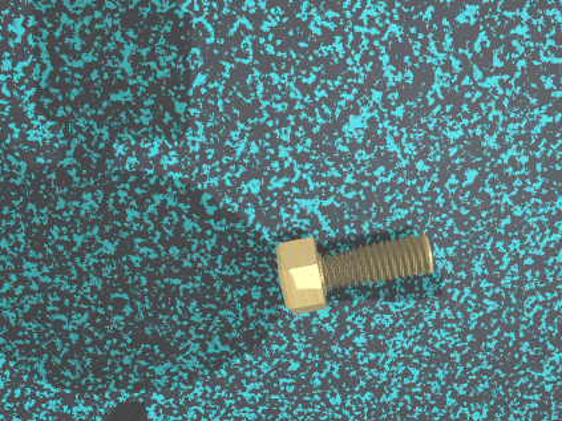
Operator: Which way is the bolt from the fingertips, left or right, and how far? Report lengths in m.
Robot: 0.014 meters to the left
Operator: In the eye-in-hand camera, how far vertically is the bolt from the gripper's approach line? Report lengths in m.
Robot: 0.015 meters up
Operator: Guess how far the bolt is from the lens.
a. 0.086 meters
b. 0.173 meters
Robot: b
